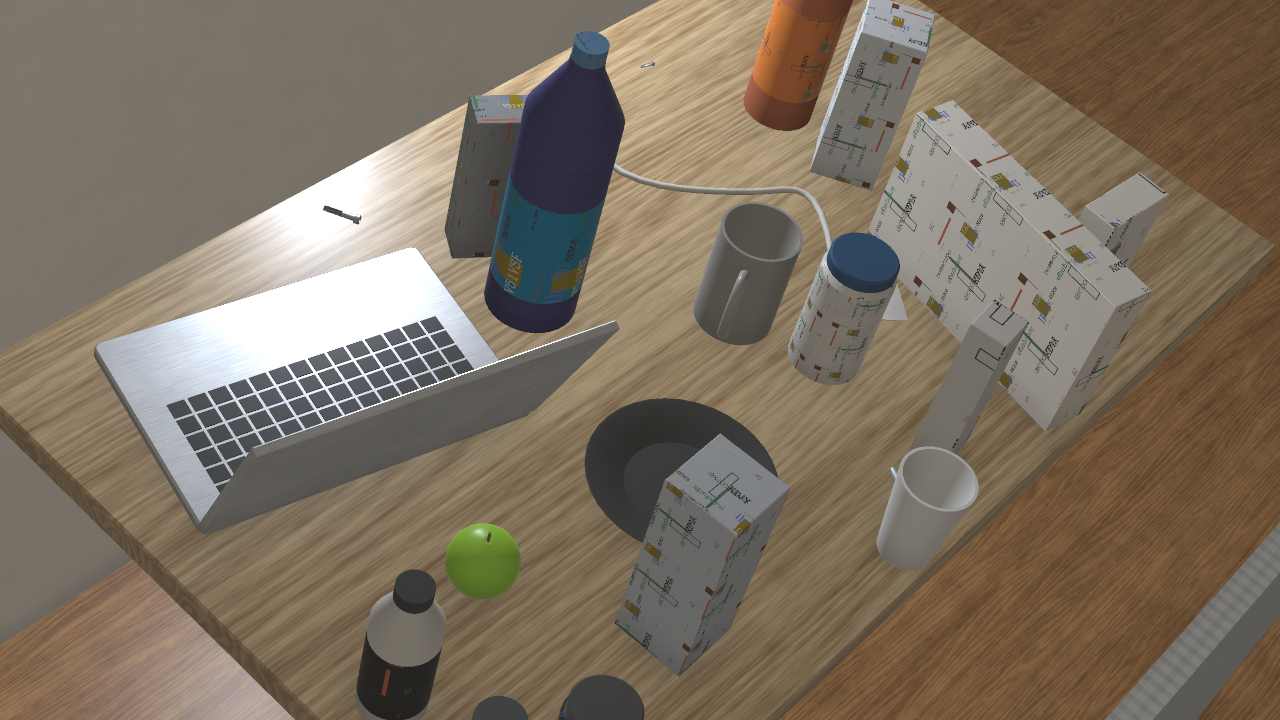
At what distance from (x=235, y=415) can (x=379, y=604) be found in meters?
0.299

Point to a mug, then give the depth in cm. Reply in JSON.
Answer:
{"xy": [743, 279], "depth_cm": 174.7}

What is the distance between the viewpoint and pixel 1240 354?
9.718 ft

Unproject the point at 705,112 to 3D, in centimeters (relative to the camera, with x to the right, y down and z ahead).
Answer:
(7.0, -26.5, 205.1)

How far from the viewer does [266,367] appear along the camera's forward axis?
167.5 cm

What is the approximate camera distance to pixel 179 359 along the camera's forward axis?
5.449 ft

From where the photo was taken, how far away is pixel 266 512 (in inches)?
62.40

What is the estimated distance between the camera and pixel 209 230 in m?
1.987

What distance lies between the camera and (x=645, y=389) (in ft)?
5.798

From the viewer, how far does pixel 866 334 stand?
5.800ft

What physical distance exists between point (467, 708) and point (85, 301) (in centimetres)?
66.1

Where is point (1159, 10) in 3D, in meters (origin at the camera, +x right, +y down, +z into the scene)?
(0.962, -0.647, 3.553)

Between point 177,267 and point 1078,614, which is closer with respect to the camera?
point 177,267

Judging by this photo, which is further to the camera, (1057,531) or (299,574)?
(1057,531)

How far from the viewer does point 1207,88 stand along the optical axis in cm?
341.8

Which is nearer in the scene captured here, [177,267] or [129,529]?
[129,529]

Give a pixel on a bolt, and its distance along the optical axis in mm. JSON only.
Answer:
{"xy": [343, 214], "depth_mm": 1827}

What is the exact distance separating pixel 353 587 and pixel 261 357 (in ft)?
0.806

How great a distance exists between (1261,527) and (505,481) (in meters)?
1.466
